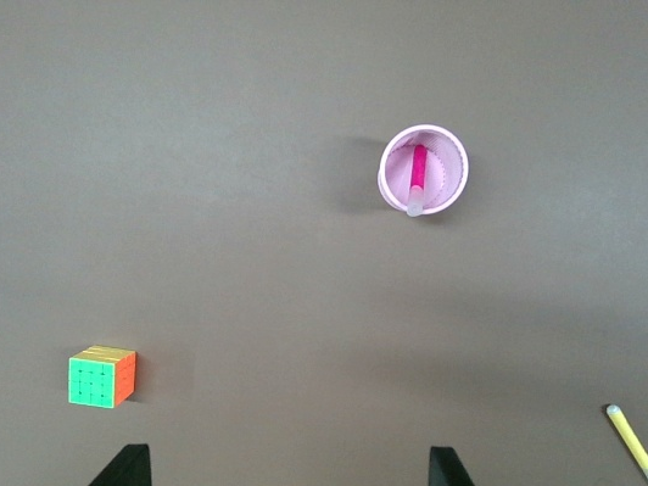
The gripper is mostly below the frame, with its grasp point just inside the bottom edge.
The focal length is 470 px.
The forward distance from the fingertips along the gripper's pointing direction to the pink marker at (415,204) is 32.8 centimetres.
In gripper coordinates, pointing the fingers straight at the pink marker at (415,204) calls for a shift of 10.7 centimetres right and 12.9 centimetres up.
